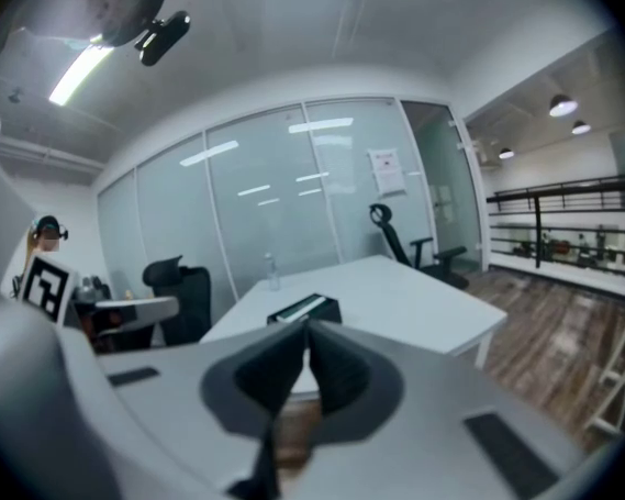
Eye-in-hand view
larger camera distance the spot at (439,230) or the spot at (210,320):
the spot at (439,230)
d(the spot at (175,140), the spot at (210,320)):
1.99 m
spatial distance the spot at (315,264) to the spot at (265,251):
0.49 m
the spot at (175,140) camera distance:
1.31 m
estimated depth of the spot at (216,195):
1.43 m
